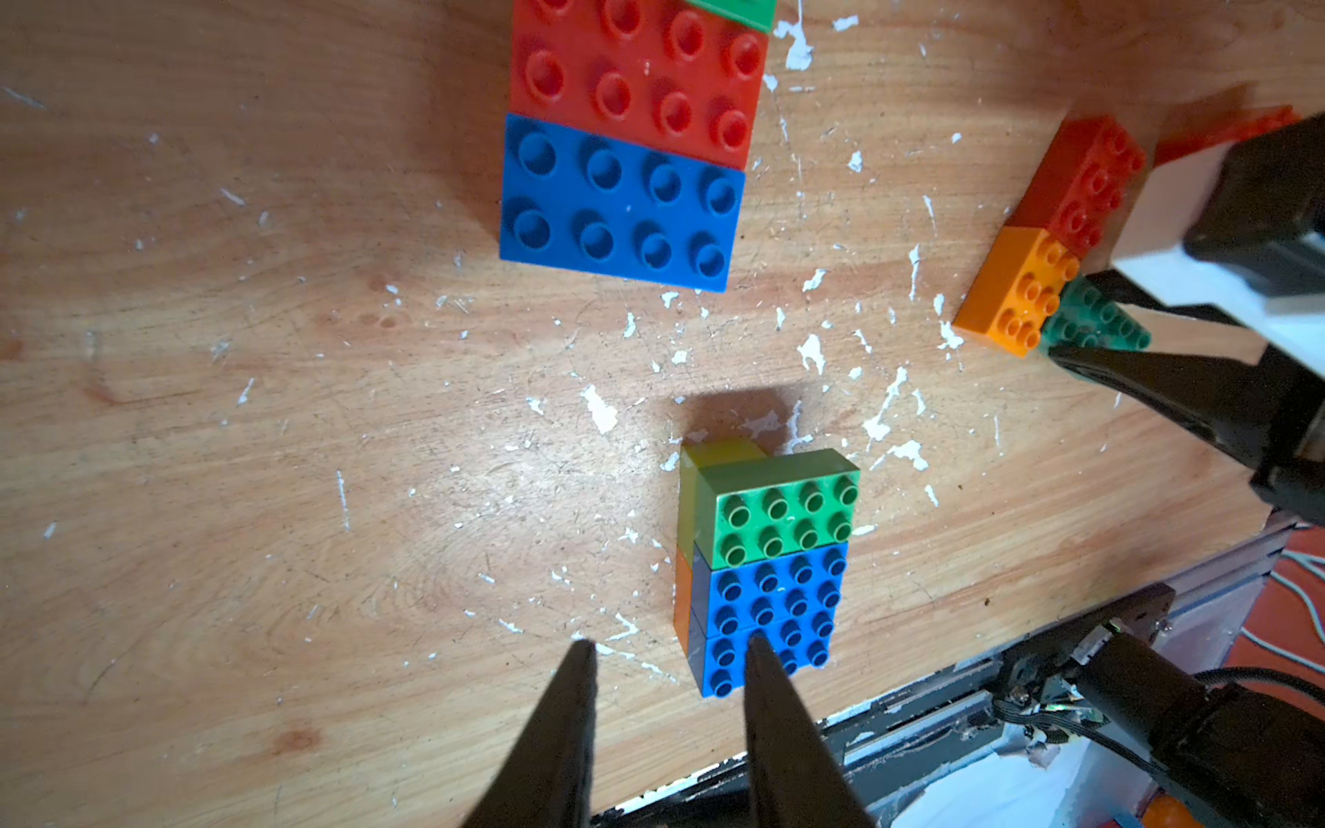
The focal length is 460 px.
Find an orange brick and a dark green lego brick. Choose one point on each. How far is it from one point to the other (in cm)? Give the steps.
Orange brick: pixel (1028, 268), depth ≈ 20.9 cm
Dark green lego brick: pixel (775, 507), depth ≈ 17.6 cm
Difference across the image ≈ 15.3 cm
Depth difference = 20.9 - 17.6 = 3.3 cm
Distance = sqrt(difference across the image^2 + depth difference^2) = sqrt(15.3^2 + 3.3^2) = 15.7 cm
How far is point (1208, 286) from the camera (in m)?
0.145
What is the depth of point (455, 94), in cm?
13.5
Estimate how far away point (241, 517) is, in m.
0.153
